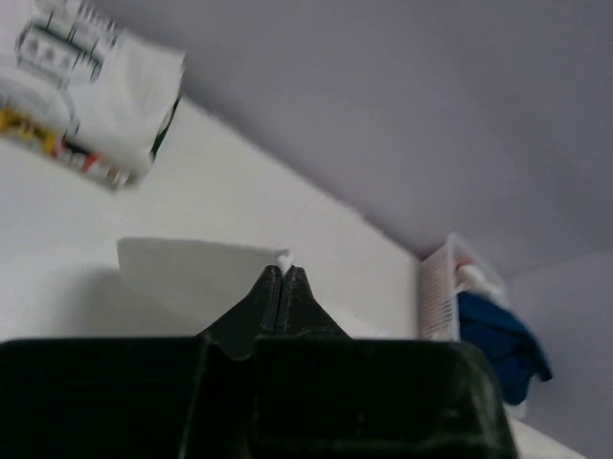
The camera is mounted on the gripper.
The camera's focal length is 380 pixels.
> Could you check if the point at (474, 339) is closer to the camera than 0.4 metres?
No.
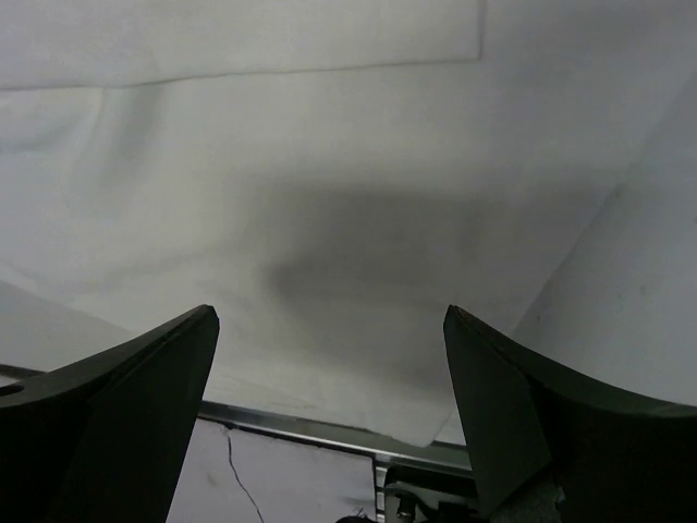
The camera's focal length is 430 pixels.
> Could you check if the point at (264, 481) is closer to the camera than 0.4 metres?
Yes.
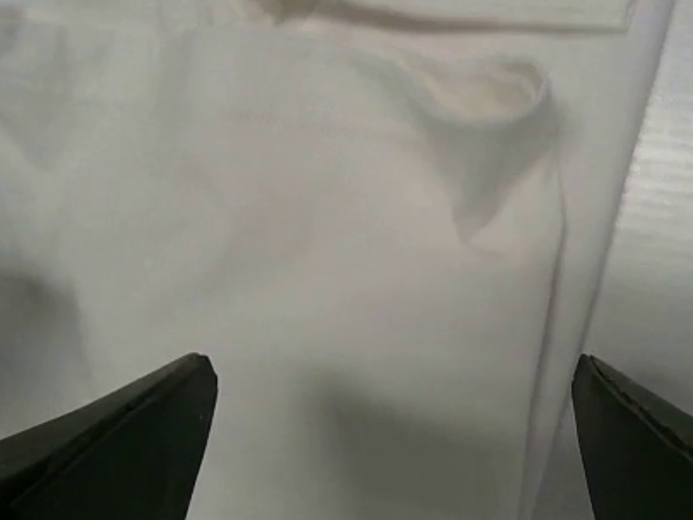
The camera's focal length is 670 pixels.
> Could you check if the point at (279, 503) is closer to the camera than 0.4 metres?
Yes.
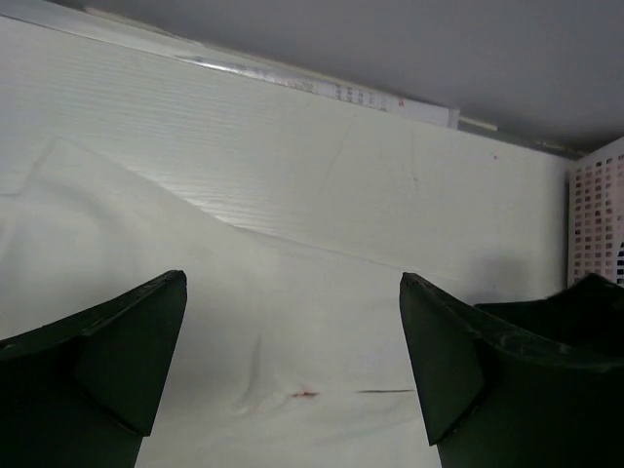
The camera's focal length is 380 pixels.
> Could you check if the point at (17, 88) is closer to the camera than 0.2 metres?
No.
